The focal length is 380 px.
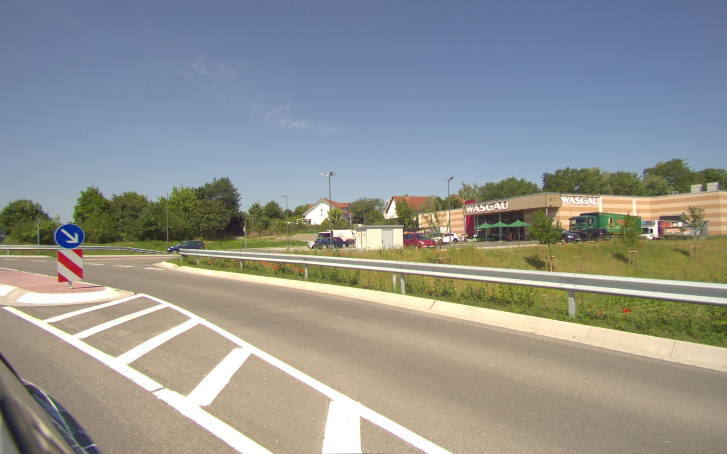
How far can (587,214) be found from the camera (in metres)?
46.7

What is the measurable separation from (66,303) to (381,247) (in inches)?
907

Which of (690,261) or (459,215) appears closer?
(690,261)

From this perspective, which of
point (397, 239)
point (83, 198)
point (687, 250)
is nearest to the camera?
point (397, 239)

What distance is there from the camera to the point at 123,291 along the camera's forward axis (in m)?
10.1

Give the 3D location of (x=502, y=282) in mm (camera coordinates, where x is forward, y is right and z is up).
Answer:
(7546, 2883, -1111)

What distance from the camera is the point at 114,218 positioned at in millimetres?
76240

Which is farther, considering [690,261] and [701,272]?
[690,261]

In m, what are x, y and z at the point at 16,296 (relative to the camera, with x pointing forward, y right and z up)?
(8.29, -7.49, -1.52)

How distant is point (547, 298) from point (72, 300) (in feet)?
76.4

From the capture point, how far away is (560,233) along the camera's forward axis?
2817 centimetres

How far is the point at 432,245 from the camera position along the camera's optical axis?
28.9 m

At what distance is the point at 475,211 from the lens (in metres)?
65.4

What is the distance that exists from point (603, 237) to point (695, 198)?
3196 cm

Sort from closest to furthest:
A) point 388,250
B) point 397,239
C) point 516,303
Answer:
point 516,303 < point 388,250 < point 397,239

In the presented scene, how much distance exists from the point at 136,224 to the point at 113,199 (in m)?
17.4

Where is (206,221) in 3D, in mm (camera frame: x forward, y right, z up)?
(74006, -29752, 779)

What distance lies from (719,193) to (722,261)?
23.4 metres

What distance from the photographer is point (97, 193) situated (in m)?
76.6

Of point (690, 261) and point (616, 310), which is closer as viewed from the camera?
point (616, 310)

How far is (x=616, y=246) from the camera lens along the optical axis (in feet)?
119

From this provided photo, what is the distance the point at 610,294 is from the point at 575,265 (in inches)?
1137

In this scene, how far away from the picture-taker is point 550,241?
28067 millimetres
